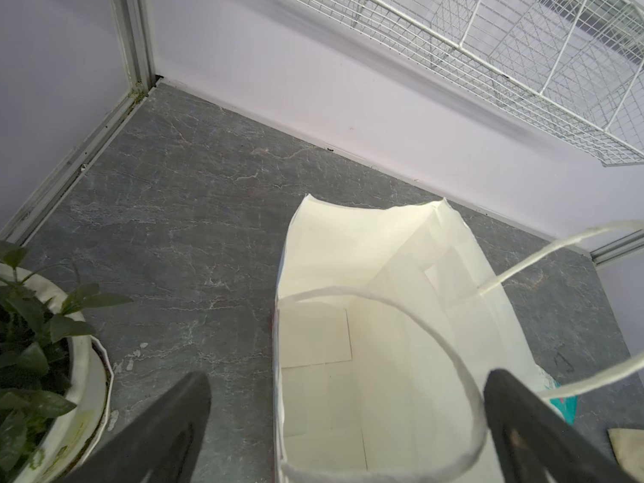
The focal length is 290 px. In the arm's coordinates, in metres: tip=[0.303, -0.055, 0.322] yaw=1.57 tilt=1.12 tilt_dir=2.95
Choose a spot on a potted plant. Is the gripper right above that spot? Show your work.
Potted plant: pixel (18, 384)
Where the gripper would land: (235, 429)
Gap right in the image ≈ -0.148 m
Gap up in the image ≈ 0.016 m
Image right, in the arm's axes = (cos(yaw), sin(yaw)) = (cos(1.57), sin(1.57)) = (0.001, 1.000)
Image up, in the arm's axes = (-sin(yaw), cos(yaw)) = (-1.000, 0.001)
Move = gap right × image right + gap up × image up = -0.148 × (0.001, 1.000) + 0.016 × (-1.000, 0.001) = (-0.016, -0.148) m
Target = tip + move = (0.303, -0.055) + (-0.016, -0.148) = (0.287, -0.203) m
Distance to move = √((-0.016)² + (-0.148)²) = 0.149 m
Lined up (within 0.02 m)? 0.149 ≥ 0.02, so no
